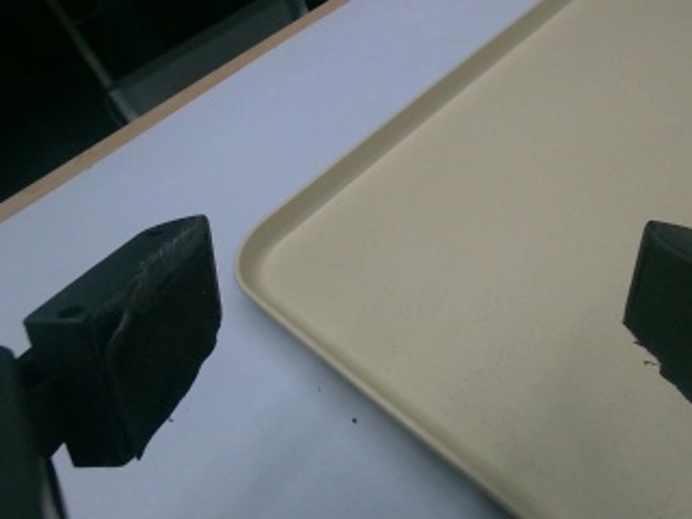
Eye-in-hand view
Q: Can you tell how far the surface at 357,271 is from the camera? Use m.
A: Its depth is about 0.212 m.
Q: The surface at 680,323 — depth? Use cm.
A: 7.6 cm from the camera.
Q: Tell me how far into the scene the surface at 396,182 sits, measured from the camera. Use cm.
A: The surface at 396,182 sits about 24.7 cm away.
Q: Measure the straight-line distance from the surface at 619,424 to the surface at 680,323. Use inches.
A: Straight line: 2.8 in.
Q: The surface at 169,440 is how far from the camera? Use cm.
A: Approximately 18.5 cm.
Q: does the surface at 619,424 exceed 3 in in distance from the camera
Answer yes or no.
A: yes
